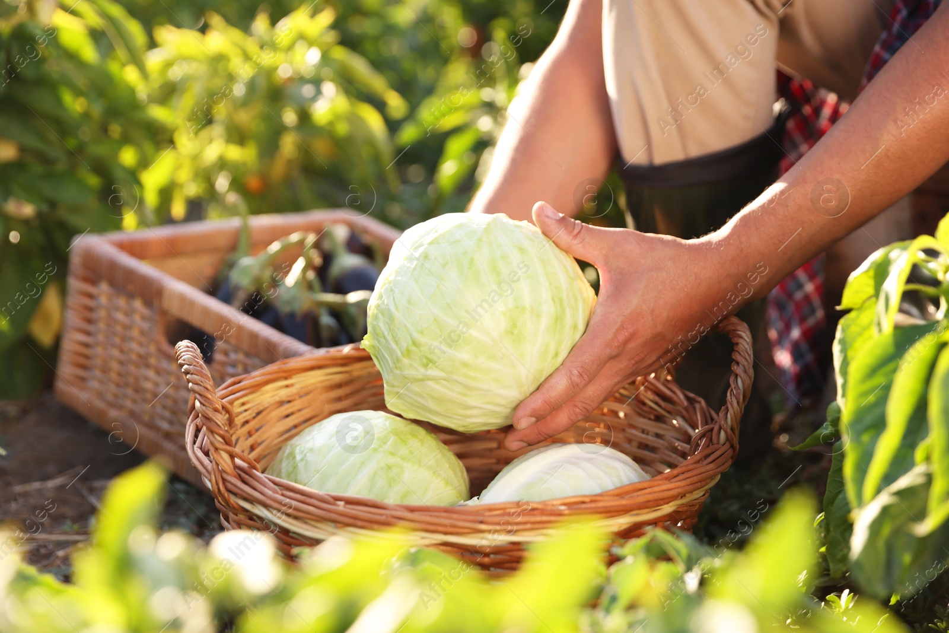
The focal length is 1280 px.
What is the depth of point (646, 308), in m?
0.95
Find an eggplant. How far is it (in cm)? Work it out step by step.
Location: (346, 267)
Endpoints: (324, 234), (363, 289)
Apparent span = √((363 - 324)² + (289 - 234)²) = 67 px
Actual span ≈ 7.2 cm
Depth = focal length · actual span / apparent span = 1280 · 7.2 / 67 = 137.6 cm
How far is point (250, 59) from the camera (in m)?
1.74
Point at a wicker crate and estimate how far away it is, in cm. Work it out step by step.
Location: (156, 312)
Endpoints: (66, 403), (339, 210)
Apparent span = √((339 - 66)² + (403 - 210)²) = 334 px
Actual span ≈ 33.6 cm
Depth = focal length · actual span / apparent span = 1280 · 33.6 / 334 = 128.8 cm
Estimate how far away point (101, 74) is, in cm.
143.2
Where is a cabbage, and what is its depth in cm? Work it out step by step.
Location: (473, 318)
Endpoints: (385, 400), (554, 246)
Apparent span = √((554 - 385)² + (400 - 246)²) = 229 px
Actual span ≈ 17.1 cm
Depth = focal length · actual span / apparent span = 1280 · 17.1 / 229 = 95.6 cm
